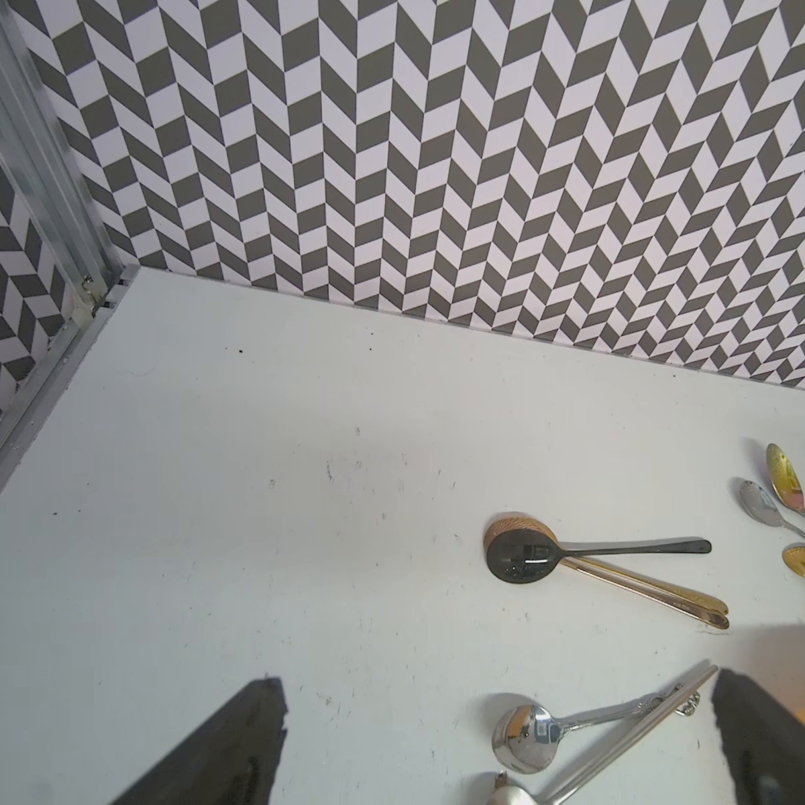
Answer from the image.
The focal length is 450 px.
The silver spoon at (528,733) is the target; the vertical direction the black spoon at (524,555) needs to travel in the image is down.
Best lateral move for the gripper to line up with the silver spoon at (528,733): right.
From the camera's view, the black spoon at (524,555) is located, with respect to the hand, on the right.
